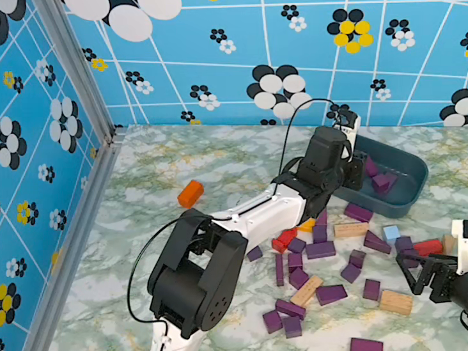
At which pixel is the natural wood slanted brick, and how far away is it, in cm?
(301, 299), 92.6 cm
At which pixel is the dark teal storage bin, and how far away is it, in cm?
(411, 170), 110.3 cm
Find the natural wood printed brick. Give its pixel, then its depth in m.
(343, 230), 1.025 m
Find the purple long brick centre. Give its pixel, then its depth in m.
(327, 295), 0.937 m
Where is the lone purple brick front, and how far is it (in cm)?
(371, 348), 86.6 cm
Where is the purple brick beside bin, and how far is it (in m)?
(354, 211), 1.060 m
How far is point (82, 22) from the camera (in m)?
1.028
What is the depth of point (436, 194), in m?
1.109
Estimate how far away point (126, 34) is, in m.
1.052
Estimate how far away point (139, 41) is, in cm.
106.4
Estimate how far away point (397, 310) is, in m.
0.911
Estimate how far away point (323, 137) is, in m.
0.777
